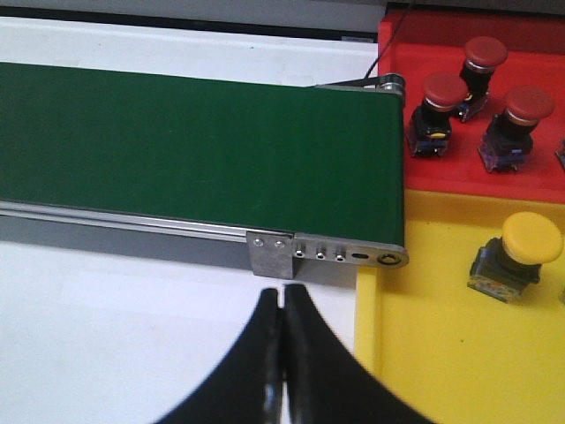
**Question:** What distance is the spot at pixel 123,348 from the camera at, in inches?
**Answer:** ~13.1 inches.

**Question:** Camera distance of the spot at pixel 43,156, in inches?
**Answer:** ~13.8 inches.

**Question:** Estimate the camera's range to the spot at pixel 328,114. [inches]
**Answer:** ~14.5 inches.

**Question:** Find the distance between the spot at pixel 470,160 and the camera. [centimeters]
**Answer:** ~42.5 centimeters.

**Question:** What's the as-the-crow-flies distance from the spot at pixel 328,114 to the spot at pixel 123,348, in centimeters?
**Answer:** ~24.8 centimeters.

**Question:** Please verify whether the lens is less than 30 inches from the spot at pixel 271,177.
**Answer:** Yes.

